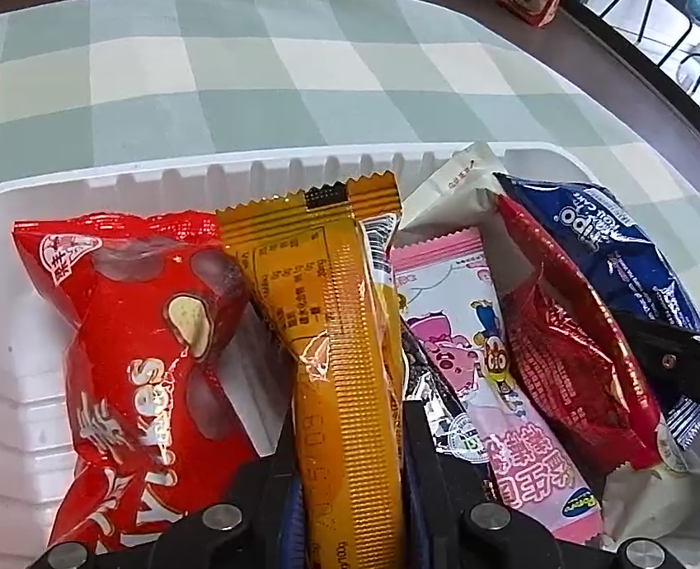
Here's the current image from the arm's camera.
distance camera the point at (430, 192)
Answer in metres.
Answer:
0.199
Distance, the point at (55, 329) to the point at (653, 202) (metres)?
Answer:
0.343
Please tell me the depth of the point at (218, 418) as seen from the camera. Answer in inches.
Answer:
4.1
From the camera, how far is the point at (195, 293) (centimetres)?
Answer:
11.3
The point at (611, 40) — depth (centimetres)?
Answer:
205.1
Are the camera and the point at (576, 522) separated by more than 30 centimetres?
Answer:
No.
